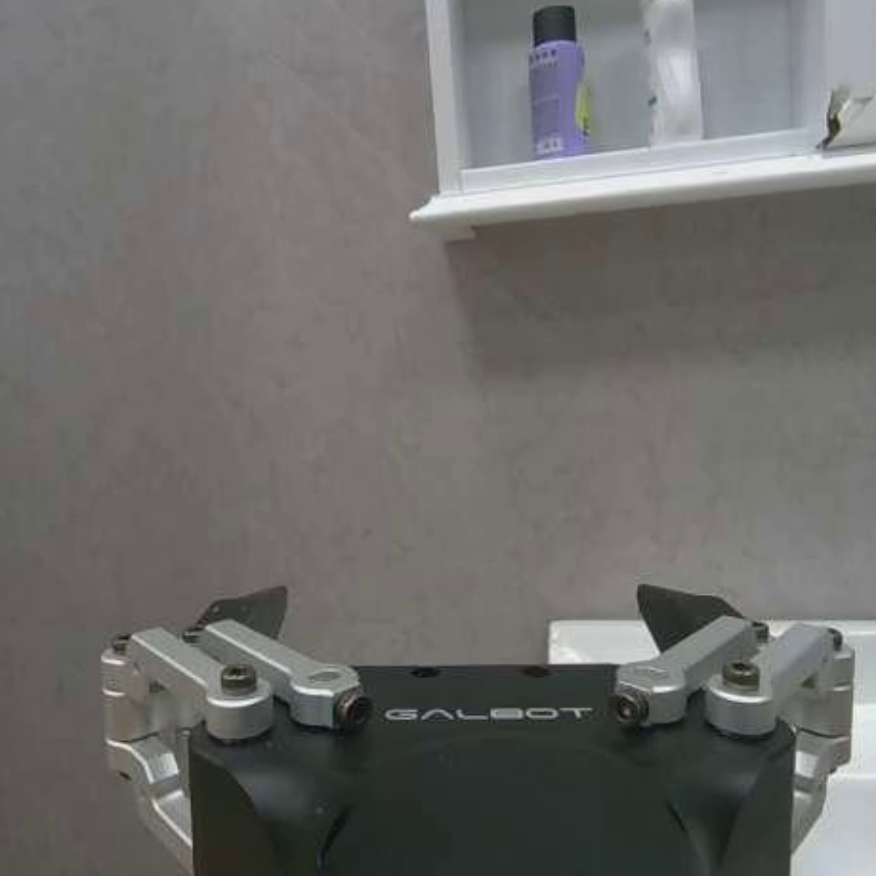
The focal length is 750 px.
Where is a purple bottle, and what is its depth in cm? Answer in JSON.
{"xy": [556, 63], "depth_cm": 57.9}
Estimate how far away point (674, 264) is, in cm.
64.5
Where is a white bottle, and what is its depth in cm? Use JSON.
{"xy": [670, 31], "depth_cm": 55.0}
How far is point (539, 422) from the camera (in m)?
0.693
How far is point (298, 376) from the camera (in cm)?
73.9
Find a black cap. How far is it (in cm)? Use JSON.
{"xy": [556, 25], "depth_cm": 58.1}
